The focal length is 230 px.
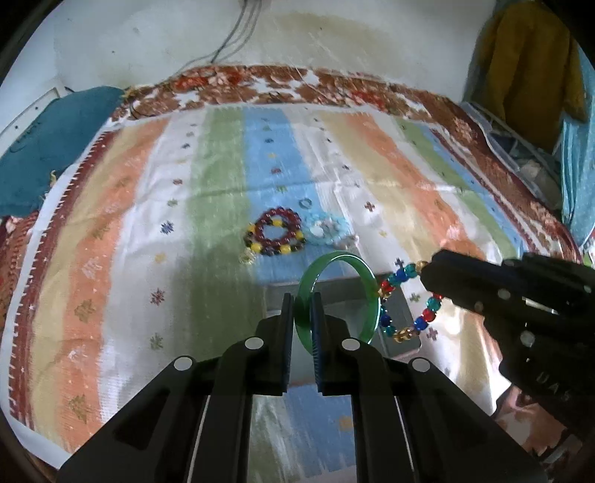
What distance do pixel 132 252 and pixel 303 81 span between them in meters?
0.82

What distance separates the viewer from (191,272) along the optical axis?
0.27 metres

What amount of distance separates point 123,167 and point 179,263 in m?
0.32

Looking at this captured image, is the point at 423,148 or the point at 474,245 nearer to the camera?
the point at 474,245

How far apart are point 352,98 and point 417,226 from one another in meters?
0.61

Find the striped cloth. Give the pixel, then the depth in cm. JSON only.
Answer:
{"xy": [112, 260], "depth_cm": 24.8}

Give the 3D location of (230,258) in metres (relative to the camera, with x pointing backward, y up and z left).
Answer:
(-0.290, -0.018, 0.094)

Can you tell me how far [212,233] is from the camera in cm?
31.2

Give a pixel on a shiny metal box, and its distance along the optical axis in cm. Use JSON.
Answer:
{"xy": [405, 316], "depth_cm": 21.3}

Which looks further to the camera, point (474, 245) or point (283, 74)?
point (283, 74)

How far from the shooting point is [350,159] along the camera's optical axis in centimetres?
46.7

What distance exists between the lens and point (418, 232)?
368 mm

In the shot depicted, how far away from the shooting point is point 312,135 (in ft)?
1.67

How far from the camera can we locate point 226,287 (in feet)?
0.86

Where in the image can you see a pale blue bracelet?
(327, 229)

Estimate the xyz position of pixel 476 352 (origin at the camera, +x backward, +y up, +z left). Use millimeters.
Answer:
(-234, -158, -258)

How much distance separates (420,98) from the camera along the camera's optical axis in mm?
815

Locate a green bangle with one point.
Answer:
[366, 275]

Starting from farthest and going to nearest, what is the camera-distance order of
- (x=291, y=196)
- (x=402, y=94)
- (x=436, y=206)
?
(x=402, y=94) → (x=436, y=206) → (x=291, y=196)

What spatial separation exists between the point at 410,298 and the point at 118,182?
56.2 cm

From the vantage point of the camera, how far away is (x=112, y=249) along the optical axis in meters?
0.26
